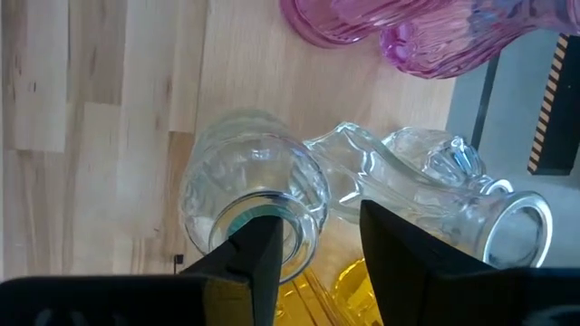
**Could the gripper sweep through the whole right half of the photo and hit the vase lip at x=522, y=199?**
yes

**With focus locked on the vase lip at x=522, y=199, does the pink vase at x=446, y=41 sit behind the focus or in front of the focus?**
behind the focus

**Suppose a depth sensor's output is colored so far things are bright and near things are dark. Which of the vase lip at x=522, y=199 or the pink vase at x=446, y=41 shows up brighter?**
the pink vase

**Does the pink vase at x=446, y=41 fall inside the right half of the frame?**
yes

